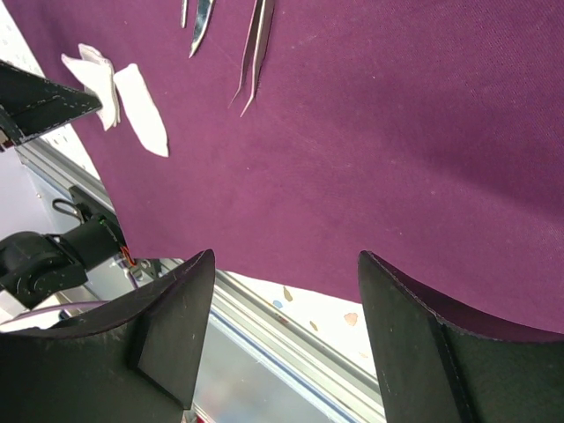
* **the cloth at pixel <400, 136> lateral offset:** right by 2.3 inches
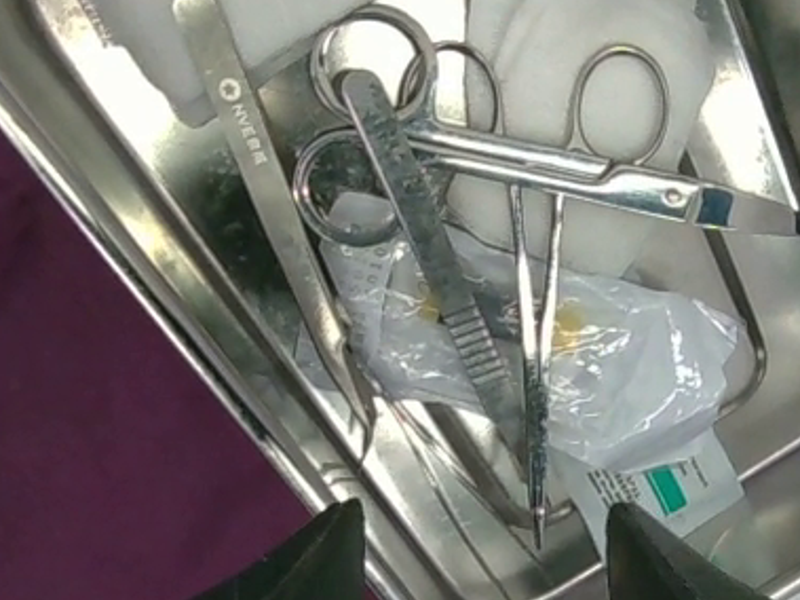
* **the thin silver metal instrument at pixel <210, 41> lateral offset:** left by 2.3 inches
